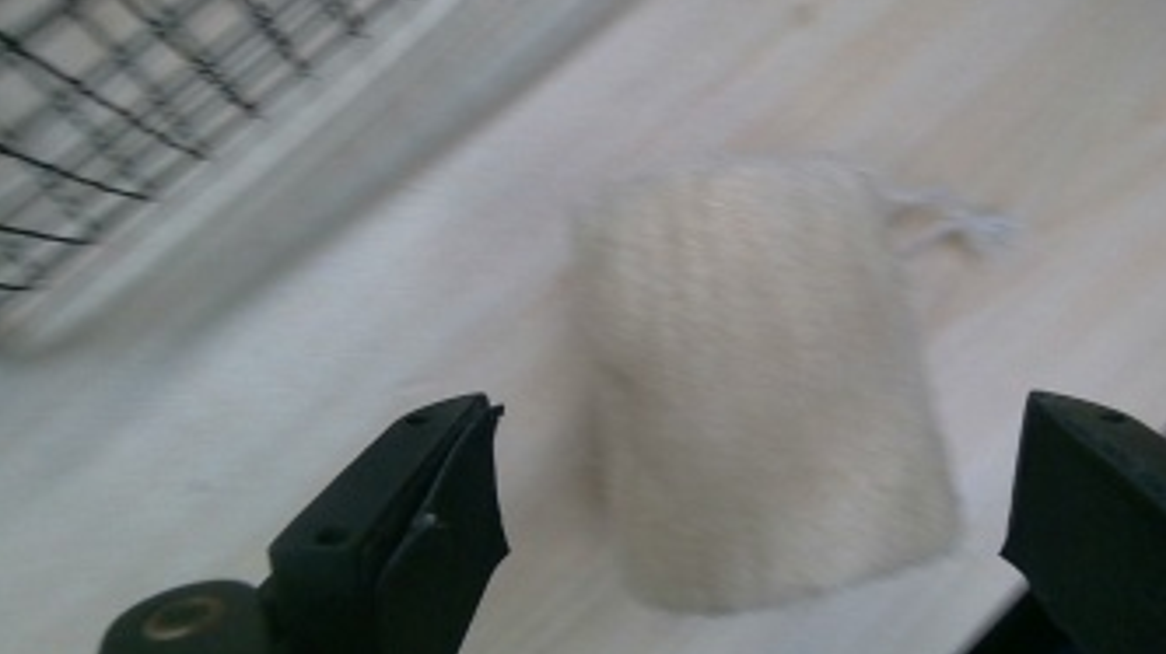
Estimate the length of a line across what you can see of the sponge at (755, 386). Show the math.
Actual span ≈ 7.1 cm
Opposite edges: (708, 171), (801, 595)
Span in the image = √((801 − 708)² + (595 − 171)²) = 434 px
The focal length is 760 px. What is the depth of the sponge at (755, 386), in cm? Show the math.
Depth = focal length × actual span ÷ span in the image = 760 × 7.1 ÷ 434 = 12.4 cm
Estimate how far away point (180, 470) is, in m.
0.160
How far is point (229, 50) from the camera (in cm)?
15.6
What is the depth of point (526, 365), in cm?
17.4
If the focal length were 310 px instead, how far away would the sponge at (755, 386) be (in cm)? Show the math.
Depth = focal length × actual span ÷ span in the image = 310 × 7.1 ÷ 434 = 5.1 cm
